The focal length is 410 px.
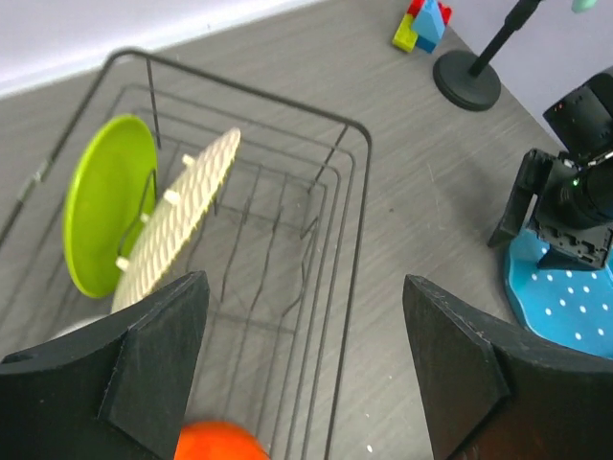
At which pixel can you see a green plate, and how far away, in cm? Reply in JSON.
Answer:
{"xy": [102, 206], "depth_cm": 32.0}

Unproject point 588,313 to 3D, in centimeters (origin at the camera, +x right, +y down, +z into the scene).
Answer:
(35.0, 10.4, 50.4)

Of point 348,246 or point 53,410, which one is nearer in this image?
point 53,410

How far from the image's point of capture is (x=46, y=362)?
6.9 centimetres

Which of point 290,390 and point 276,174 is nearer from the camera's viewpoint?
point 290,390

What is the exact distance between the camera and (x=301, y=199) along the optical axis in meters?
0.481

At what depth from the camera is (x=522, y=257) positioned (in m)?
0.511

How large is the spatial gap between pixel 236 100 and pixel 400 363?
0.363m

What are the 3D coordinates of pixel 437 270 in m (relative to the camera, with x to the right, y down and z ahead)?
(0.155, 0.048, 0.487)

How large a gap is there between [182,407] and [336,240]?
1.176 feet

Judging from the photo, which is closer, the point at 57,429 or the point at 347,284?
the point at 57,429

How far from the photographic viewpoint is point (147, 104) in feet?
1.576

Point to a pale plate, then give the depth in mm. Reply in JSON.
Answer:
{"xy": [183, 206], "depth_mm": 279}

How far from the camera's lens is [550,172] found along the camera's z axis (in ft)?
1.405

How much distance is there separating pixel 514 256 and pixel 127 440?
512 millimetres

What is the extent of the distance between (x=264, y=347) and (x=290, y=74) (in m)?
0.356

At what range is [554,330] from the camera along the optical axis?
0.482m

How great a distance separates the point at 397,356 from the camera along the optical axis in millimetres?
433

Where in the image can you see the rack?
(363, 161)

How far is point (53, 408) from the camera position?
61mm
